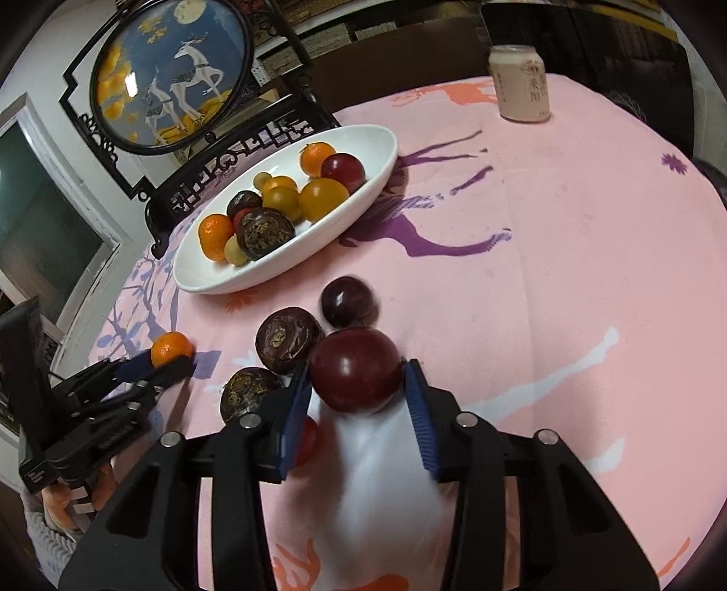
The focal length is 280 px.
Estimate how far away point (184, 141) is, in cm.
34.4
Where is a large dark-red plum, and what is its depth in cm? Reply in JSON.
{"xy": [356, 371], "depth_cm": 10.5}
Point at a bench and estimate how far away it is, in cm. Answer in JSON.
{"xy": [590, 255], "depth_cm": 11.6}
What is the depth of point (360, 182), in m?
0.220
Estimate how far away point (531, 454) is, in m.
0.062
